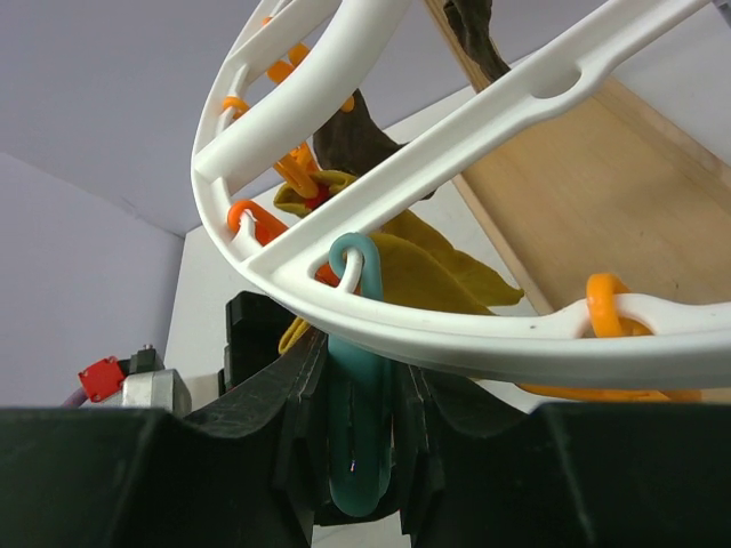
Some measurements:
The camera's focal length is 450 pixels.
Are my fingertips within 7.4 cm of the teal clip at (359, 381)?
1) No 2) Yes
2
